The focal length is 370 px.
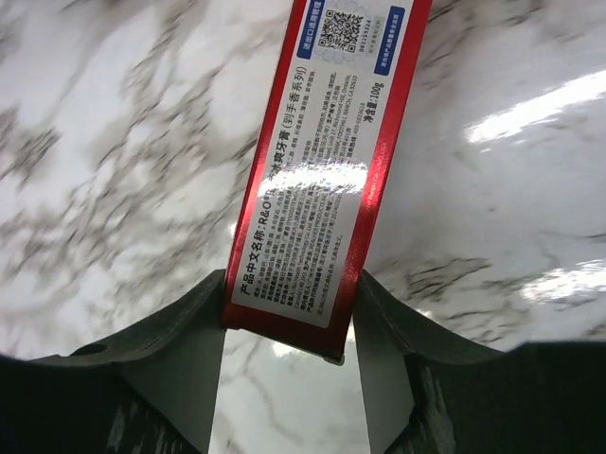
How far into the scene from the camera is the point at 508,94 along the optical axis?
160 mm

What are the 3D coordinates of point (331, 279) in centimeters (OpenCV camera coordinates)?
(0.9, 1.7, 12.6)

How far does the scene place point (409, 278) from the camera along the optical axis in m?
0.187

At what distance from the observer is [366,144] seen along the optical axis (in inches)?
4.97

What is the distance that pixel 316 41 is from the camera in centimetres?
12.7

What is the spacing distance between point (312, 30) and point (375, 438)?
124 mm

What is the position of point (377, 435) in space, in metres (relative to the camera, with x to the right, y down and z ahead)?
(0.015, 0.044, 0.078)

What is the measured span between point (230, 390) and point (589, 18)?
268mm

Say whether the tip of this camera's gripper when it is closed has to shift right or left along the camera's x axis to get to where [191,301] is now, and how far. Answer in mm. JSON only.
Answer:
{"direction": "left", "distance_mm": 27}

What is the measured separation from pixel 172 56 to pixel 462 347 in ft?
0.768

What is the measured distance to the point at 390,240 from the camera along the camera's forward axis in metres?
0.189

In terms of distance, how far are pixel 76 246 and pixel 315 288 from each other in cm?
24.7

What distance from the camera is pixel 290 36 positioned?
0.420 ft

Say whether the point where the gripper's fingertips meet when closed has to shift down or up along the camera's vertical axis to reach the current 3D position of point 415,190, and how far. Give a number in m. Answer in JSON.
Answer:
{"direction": "up", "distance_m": 0.038}

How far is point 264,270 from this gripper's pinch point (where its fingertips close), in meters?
0.023

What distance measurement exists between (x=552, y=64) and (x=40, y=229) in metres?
0.365

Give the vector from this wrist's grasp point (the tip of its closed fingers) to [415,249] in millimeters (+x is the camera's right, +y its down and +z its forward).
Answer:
(60, -10, 35)

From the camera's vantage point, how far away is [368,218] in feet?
0.412

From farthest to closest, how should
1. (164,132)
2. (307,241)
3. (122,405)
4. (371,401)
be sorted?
(164,132) → (307,241) → (371,401) → (122,405)

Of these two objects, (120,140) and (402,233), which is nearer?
(402,233)

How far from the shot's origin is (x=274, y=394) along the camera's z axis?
0.230m

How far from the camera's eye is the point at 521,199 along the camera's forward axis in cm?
16.3

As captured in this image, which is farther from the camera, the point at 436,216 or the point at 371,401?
the point at 436,216

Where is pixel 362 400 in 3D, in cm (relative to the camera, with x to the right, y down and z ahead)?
(1.5, 4.5, 9.8)

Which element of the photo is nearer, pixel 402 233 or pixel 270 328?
pixel 270 328

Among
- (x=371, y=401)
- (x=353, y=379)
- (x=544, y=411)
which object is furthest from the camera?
(x=353, y=379)

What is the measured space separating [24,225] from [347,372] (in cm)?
29.8
